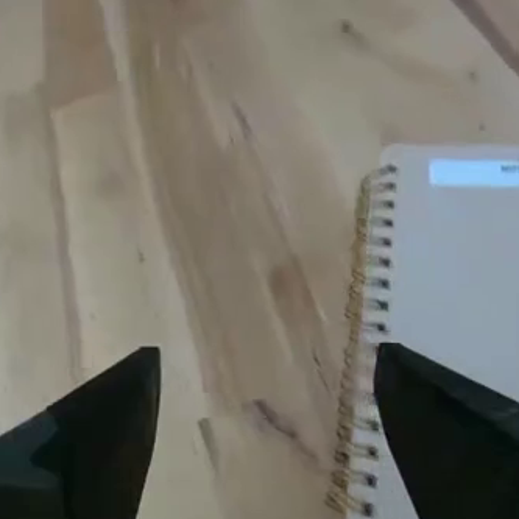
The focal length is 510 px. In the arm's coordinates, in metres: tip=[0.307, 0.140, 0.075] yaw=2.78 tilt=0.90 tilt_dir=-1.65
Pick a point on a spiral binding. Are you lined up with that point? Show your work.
Spiral binding: pixel (353, 482)
Spot straight below the gripper: (328, 434)
Offset right in the picture ≈ 0.007 m
Offset up in the picture ≈ -0.016 m
Picture right, in the arm's axes = (cos(yaw), sin(yaw)) = (cos(2.78), sin(2.78)) = (-0.935, 0.354)
Picture up, in the arm's axes = (-sin(yaw), cos(yaw)) = (-0.354, -0.935)
Move = offset right × picture right + offset up × picture up = 0.007 × (-0.935, 0.354) + (-0.016) × (-0.354, -0.935) = (-0.001, 0.017) m
Target = tip + move = (0.307, 0.140) + (-0.001, 0.017) = (0.306, 0.157) m
Distance to move = √((-0.001)² + 0.017²) = 0.017 m
Lined up (within 0.02 m)? 0.017 < 0.02, so yes
